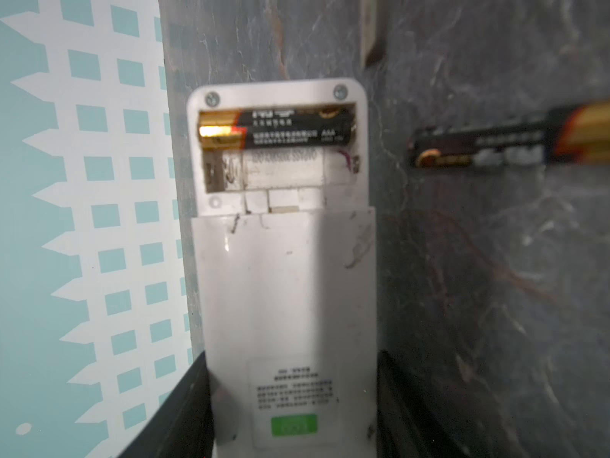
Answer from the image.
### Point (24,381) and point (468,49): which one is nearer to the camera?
point (468,49)

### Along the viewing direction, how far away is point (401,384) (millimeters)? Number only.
78

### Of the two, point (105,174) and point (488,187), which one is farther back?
point (105,174)

